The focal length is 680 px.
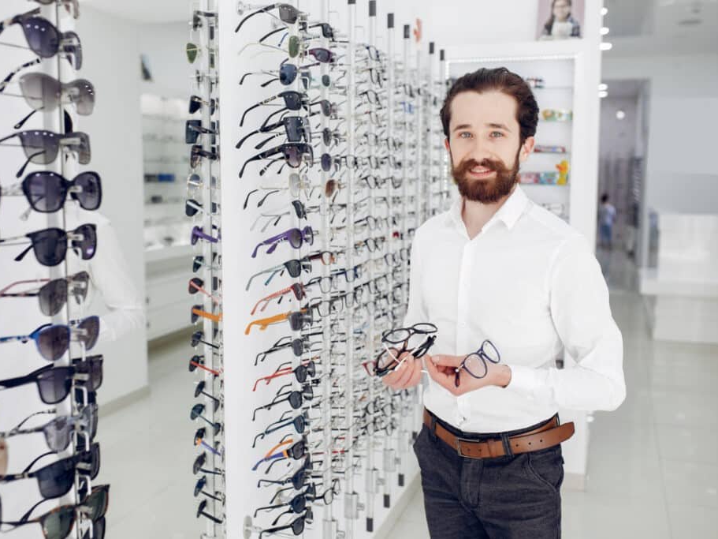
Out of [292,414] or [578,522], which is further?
[578,522]

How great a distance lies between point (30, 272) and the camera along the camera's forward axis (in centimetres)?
137

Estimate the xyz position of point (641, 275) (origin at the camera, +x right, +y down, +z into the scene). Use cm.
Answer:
(336, 7, 820)

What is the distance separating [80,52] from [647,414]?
538 cm

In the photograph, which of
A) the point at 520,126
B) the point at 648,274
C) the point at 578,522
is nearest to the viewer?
the point at 520,126

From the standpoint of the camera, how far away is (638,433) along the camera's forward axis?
5155 millimetres

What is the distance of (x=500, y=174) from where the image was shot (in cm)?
174

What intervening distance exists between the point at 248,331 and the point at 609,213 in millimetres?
14133

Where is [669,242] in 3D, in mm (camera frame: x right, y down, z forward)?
(3659, -316, 8127)

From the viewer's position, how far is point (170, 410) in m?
2.04

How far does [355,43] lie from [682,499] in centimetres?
324

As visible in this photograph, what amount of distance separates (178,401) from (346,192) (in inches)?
45.2

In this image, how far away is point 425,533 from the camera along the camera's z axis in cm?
356

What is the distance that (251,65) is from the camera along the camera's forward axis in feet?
6.56

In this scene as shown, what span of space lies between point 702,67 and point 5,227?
1060 cm

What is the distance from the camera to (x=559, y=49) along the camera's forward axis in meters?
4.00

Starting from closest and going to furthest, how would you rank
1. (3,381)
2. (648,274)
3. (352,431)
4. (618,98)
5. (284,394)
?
(3,381) → (284,394) → (352,431) → (648,274) → (618,98)

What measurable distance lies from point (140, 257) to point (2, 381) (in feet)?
2.57

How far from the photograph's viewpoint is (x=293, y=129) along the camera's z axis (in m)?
1.97

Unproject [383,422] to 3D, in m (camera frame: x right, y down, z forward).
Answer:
(0.12, 0.73, 3.28)

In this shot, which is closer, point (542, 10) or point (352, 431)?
point (352, 431)

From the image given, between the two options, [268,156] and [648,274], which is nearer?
[268,156]

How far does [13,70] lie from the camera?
1329mm
